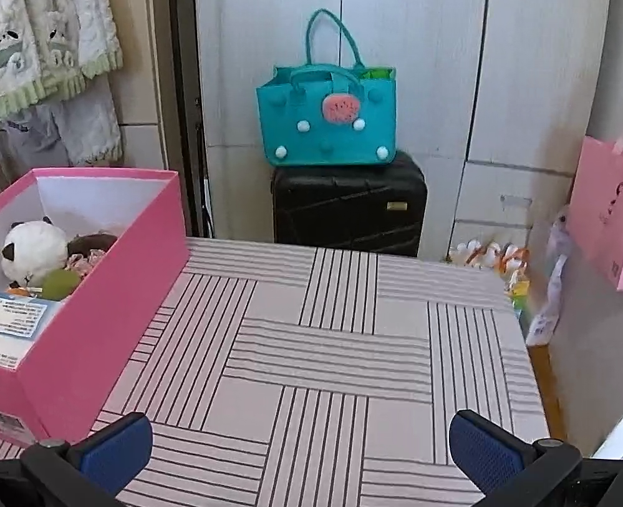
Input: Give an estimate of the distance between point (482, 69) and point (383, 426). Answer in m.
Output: Approx. 1.014 meters.
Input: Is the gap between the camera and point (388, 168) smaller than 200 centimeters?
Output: Yes.
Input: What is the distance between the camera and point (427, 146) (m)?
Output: Approx. 1.197 meters.
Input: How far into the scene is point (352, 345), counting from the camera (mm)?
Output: Approx. 419 millimeters.
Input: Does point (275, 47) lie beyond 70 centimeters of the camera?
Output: Yes.
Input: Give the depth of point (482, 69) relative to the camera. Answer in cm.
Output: Approx. 106.4 centimeters.
